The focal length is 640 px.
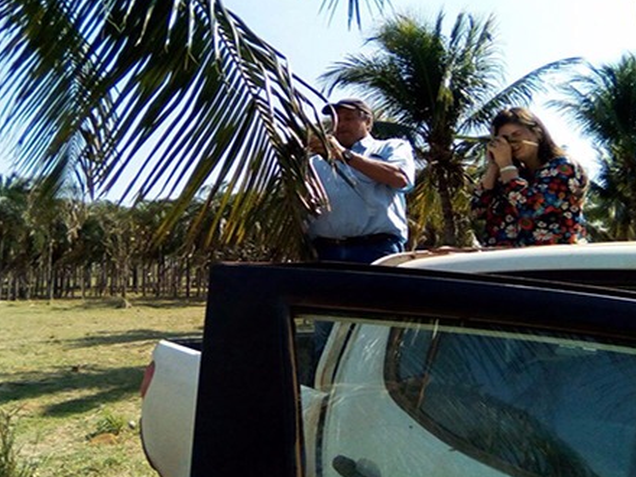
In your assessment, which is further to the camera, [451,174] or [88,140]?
[451,174]

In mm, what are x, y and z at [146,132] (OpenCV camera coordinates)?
(-627, -389, 2329)

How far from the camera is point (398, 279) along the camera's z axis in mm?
1065

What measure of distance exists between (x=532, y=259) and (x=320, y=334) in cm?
71

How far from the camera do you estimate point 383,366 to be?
1.43 m

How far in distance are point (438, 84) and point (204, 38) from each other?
11.9 metres

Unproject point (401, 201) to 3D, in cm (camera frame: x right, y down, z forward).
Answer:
(45, -20, 344)

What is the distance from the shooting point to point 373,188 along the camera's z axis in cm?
322

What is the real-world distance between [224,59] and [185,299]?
42542 mm

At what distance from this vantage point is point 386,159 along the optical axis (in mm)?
3298

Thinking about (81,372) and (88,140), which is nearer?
(88,140)

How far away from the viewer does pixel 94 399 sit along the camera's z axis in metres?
7.89

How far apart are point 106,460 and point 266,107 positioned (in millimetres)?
3878

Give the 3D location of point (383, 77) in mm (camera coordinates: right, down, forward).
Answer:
(1426, -3499, 13815)

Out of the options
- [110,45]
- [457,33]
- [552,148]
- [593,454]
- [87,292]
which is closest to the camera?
[593,454]

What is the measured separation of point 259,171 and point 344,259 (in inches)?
32.4

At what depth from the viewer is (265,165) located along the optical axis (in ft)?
8.05

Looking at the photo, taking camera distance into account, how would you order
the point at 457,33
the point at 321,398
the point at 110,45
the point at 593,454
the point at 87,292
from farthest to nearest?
the point at 87,292
the point at 457,33
the point at 110,45
the point at 321,398
the point at 593,454

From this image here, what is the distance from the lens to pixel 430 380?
4.41 feet

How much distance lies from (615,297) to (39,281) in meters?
58.5

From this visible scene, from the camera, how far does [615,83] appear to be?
61.5 ft

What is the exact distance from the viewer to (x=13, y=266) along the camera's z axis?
4830cm

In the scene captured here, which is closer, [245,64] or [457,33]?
[245,64]
